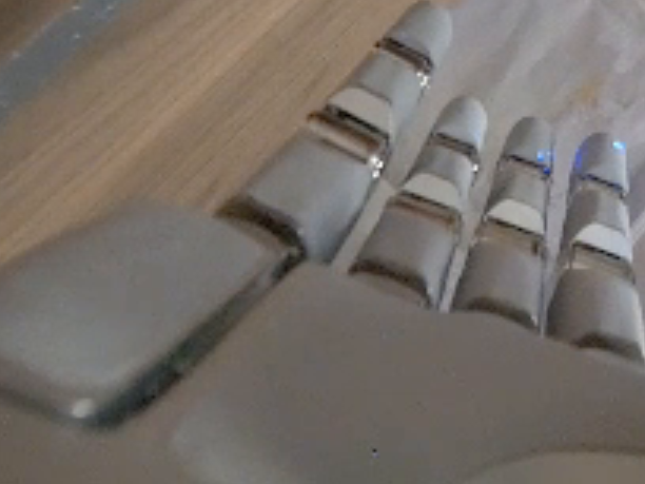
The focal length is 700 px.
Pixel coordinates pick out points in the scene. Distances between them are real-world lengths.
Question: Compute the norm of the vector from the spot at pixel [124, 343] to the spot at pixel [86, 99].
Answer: About 23.4 cm.

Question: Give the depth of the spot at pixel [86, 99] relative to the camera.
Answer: About 29.1 cm.

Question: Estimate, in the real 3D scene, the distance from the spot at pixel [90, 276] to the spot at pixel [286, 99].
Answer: About 34.1 cm.

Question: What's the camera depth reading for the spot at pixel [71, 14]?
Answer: About 25.1 cm.

